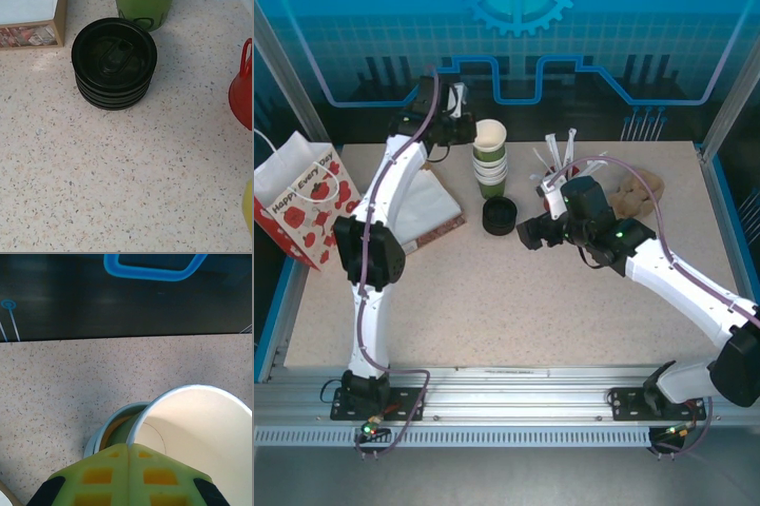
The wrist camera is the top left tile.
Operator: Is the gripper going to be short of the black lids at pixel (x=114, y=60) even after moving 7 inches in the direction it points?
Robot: Yes.
